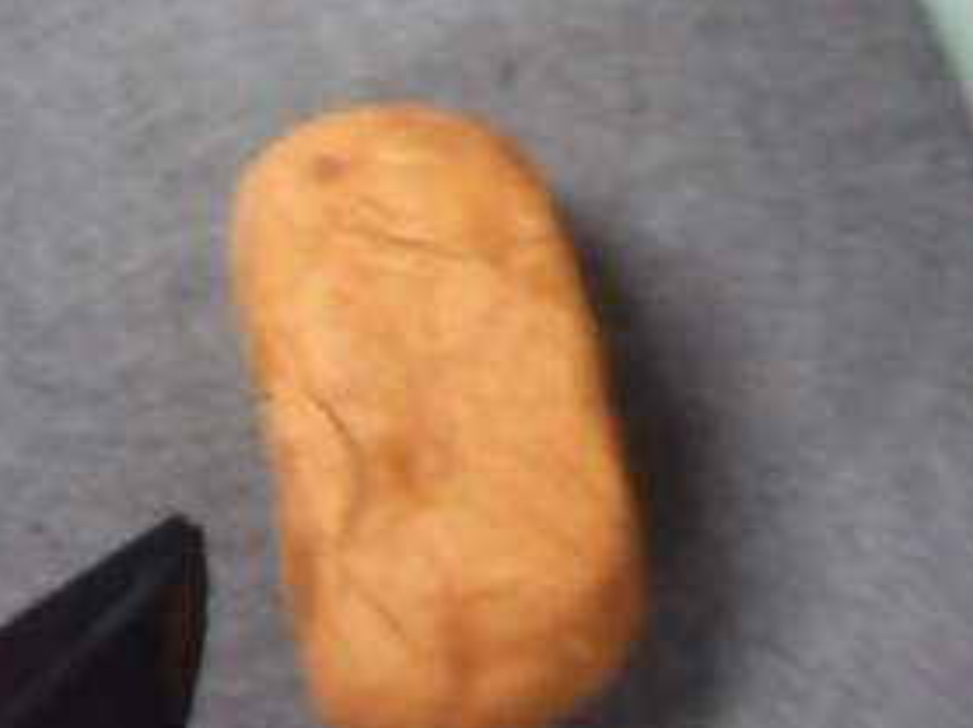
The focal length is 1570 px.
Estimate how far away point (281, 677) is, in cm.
23.4
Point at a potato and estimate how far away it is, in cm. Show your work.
Location: (460, 551)
Edges: (276, 455), (607, 402)
Size in pixels = sqrt((607 - 276)^2 + (455 - 402)^2) = 335 px
Actual size: about 4.4 cm
Depth = focal length * actual size / size in pixels = 1570 * 4.4 / 335 = 20.6 cm
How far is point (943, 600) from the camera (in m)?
0.241
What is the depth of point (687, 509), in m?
0.246
